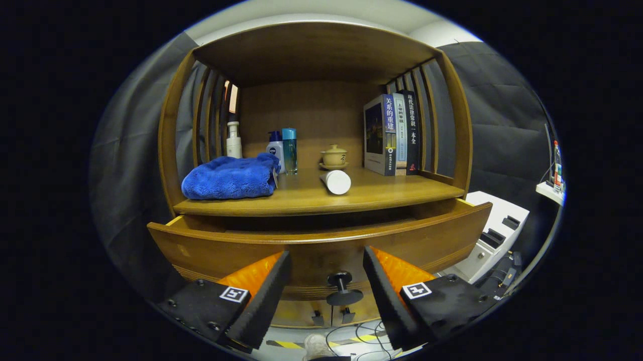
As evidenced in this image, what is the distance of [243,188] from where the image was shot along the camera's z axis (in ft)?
0.737

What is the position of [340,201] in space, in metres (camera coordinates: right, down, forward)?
(0.020, 0.022, 0.226)

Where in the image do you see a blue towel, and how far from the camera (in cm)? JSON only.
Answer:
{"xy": [228, 178], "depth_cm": 22.3}

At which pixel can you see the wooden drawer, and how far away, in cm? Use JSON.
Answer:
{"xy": [211, 250], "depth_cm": 13.4}

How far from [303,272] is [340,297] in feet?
0.167

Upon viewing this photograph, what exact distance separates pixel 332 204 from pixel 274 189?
0.402 ft

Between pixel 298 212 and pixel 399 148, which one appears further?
pixel 399 148

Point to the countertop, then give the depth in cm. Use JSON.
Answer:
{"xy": [382, 193], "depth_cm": 25.6}

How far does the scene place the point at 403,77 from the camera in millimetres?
357

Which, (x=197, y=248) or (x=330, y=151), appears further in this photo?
(x=330, y=151)

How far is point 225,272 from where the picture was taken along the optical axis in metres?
0.142

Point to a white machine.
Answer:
[495, 228]

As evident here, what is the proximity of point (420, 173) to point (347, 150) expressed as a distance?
0.266 metres

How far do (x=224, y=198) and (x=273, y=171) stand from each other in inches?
4.43

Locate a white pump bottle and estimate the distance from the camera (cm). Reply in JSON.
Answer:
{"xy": [233, 140], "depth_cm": 39.2}

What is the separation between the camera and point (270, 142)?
0.446 metres

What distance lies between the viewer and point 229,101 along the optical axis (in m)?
0.369

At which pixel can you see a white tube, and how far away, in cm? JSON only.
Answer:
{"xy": [335, 181], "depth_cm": 25.1}

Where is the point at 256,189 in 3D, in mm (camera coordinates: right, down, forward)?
(-104, 4, 231)

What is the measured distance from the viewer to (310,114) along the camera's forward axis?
50.8 cm

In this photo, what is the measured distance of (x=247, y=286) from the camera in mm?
80

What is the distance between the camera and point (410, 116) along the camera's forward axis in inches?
13.84
